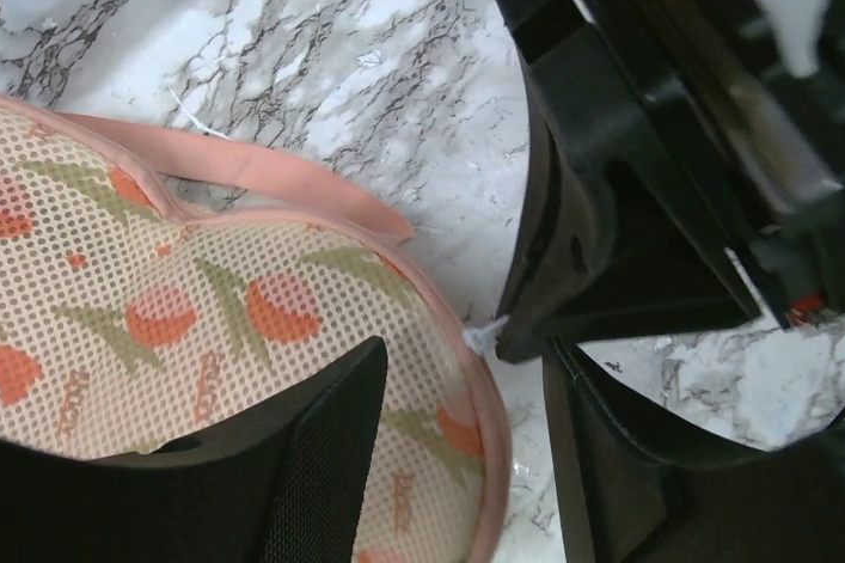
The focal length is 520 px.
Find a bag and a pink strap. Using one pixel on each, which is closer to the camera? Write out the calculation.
Bag: pixel (165, 308), depth ≈ 17.2 cm
Pink strap: pixel (187, 155), depth ≈ 23.4 cm
Comparison: 17.2 < 23.4
Answer: bag
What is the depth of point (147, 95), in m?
0.236
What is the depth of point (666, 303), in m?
0.134
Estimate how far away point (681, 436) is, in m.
0.076
